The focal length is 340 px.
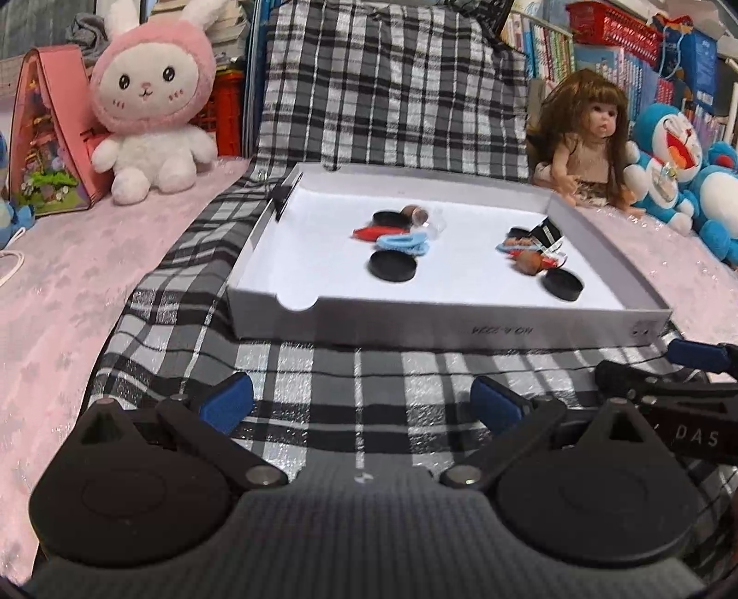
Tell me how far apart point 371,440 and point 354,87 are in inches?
16.97

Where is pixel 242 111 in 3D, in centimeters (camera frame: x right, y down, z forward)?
(-18.4, -27.3, 44.0)

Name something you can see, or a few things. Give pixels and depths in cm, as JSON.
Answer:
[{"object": "black-and-white plaid cloth", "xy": [323, 368], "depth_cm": 17.2}, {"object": "shallow white box tray", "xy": [415, 322], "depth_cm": 17.3}]

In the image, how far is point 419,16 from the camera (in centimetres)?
38.1

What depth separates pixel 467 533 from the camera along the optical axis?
0.043 meters

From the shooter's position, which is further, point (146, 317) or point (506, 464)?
point (146, 317)

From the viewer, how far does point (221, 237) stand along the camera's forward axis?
0.799 ft

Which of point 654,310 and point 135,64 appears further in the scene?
point 135,64

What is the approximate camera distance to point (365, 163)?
0.437m

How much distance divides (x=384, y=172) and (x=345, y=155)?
11.1 centimetres

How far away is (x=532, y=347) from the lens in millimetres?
187

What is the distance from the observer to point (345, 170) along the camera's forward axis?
34.8 cm

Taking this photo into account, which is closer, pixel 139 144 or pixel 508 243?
pixel 508 243

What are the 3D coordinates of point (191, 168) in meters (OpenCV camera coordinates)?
(-0.217, -0.156, 0.372)

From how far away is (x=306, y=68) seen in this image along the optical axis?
38.0cm

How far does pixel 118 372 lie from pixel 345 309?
0.404 ft

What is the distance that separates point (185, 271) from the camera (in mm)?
213

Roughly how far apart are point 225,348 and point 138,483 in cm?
12.9
